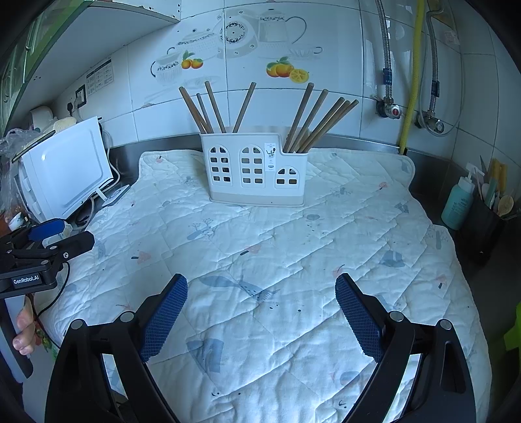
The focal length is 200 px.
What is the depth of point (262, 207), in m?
0.384
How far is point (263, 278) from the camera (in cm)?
25.2
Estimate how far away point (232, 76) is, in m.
0.396
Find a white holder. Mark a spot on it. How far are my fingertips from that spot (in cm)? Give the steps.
Where the fingertips would meet: pixel (261, 276), depth: about 12.9 cm
White holder: pixel (248, 169), depth: about 35.2 cm
Ahead = object depth - fingertip depth = 35.2 - 12.9 = 22.3 cm
Right of the fingertips: about -2.1 cm
Down from the fingertips: about -12.9 cm
Total distance = sqrt(ahead^2 + right^2 + down^2) = sqrt(22.3^2 + (-2.1)^2 + (-12.9)^2) = 25.8 cm
